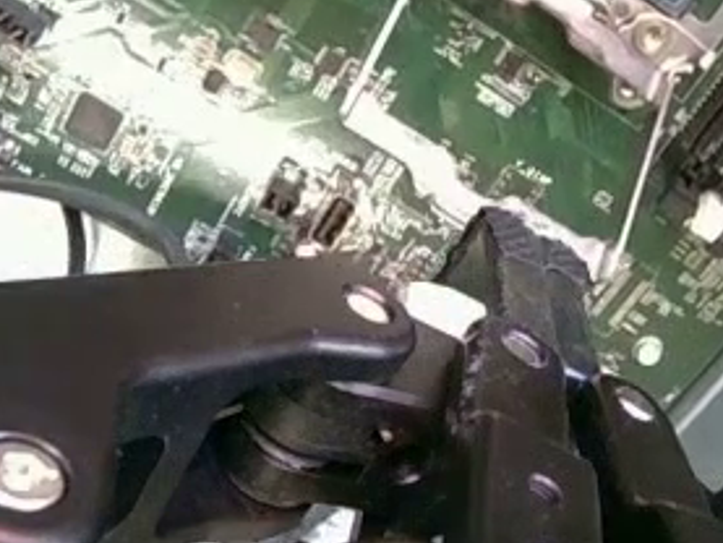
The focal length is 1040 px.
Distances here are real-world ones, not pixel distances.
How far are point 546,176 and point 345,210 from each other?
0.161 feet

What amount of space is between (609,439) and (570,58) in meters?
0.137

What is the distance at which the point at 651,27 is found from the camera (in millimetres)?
227

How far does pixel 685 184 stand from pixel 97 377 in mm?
177

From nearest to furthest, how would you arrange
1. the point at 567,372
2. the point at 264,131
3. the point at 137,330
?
the point at 137,330, the point at 567,372, the point at 264,131

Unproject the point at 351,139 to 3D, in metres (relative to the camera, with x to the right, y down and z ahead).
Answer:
(-0.002, -0.031, 0.246)

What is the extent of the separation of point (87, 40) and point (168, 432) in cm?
16.6

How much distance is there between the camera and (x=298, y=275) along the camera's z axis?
114 millimetres

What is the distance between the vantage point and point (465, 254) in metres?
0.162

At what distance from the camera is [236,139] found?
248 millimetres

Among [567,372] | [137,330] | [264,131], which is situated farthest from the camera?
[264,131]

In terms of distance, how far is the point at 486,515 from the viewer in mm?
82

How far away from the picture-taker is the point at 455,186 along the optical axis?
24.9cm

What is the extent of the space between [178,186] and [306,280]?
146mm

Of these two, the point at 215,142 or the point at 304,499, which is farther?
the point at 215,142

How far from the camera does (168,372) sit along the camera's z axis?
0.089 metres

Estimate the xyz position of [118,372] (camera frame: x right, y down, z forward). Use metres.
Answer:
(-0.019, 0.008, 0.085)

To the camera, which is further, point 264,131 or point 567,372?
point 264,131

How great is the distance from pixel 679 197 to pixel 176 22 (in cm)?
11.9

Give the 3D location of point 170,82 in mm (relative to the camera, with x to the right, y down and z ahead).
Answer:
(-43, -43, 243)

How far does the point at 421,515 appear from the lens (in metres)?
0.094

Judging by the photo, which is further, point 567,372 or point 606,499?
point 567,372

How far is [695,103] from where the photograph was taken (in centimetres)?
23.8
